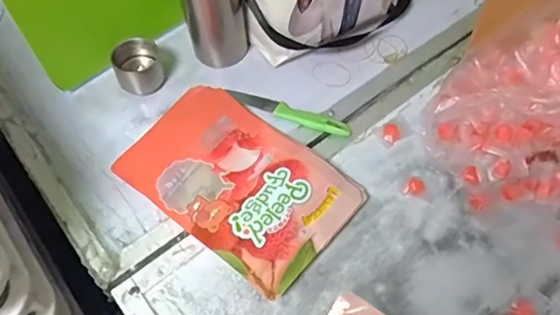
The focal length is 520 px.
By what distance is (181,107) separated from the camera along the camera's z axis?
0.67 meters

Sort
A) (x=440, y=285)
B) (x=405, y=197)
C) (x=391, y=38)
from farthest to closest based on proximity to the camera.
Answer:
(x=391, y=38) → (x=405, y=197) → (x=440, y=285)

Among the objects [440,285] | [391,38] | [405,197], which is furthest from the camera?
[391,38]

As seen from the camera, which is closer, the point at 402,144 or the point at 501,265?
the point at 501,265

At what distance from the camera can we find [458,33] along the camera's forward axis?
28.47 inches

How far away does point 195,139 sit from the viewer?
2.082ft

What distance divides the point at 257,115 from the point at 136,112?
0.525 ft

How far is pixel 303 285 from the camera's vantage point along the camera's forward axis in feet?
1.80

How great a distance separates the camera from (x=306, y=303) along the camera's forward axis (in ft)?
1.77

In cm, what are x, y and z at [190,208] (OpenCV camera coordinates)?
(-10.3, 5.9, 58.9)

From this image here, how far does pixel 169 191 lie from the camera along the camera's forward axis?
60.0 cm

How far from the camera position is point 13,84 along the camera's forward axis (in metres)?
0.71

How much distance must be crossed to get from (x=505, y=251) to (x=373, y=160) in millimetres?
177

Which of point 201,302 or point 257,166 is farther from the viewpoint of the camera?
point 257,166

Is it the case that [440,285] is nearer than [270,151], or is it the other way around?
[440,285]

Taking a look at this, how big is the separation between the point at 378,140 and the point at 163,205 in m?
0.27

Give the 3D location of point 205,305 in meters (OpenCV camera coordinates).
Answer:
(-0.078, 0.156, 0.544)

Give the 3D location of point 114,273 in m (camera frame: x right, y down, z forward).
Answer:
(-0.181, 0.127, 0.562)

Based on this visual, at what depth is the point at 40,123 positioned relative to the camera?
0.67 metres

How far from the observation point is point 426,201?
59.6cm

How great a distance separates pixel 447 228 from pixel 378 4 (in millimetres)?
304

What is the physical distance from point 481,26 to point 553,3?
0.08m
